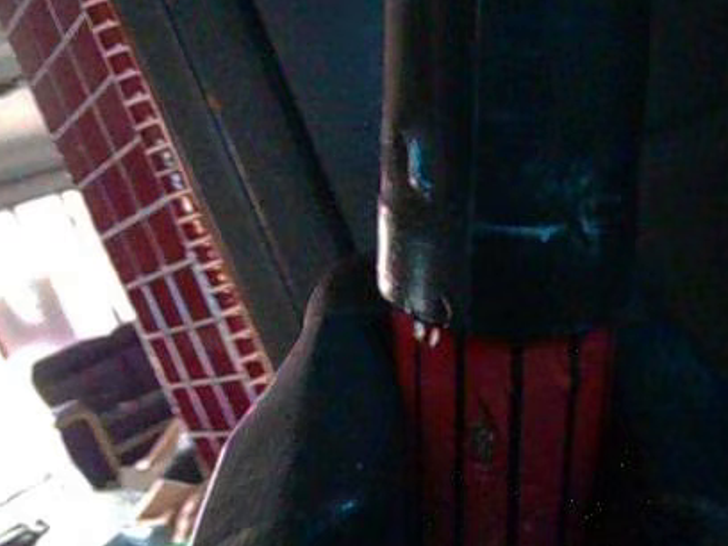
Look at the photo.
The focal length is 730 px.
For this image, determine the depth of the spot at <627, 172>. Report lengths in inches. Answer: Looks like 2.3 in.
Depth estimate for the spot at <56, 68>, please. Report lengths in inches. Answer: Estimated at 26.6 in.
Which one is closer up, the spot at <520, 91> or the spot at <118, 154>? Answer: The spot at <520, 91>, I think.
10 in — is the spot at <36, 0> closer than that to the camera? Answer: No.
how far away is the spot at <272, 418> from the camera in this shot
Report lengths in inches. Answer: The depth is 2.6 in.
